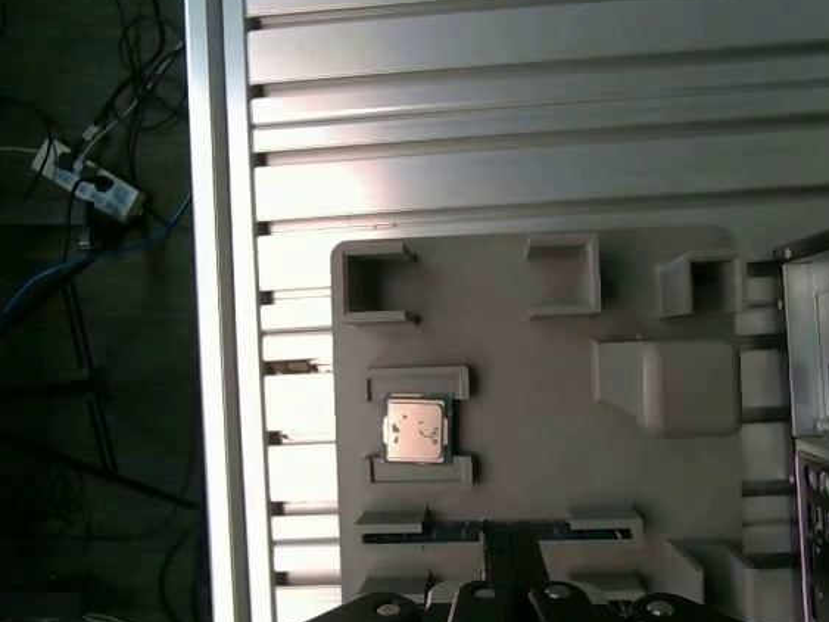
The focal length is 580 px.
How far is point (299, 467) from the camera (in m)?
0.329
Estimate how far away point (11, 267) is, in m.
1.172
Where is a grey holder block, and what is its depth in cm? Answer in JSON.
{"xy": [567, 277], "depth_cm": 31.4}
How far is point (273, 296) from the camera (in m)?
0.333
